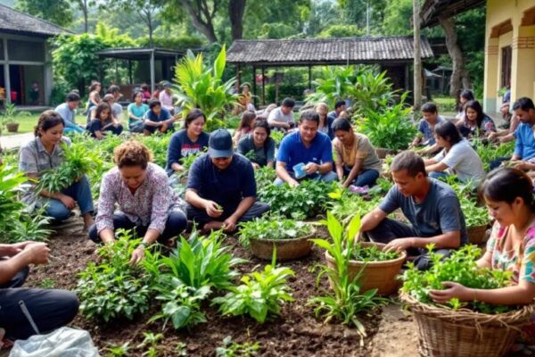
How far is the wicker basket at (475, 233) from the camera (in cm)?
508.2
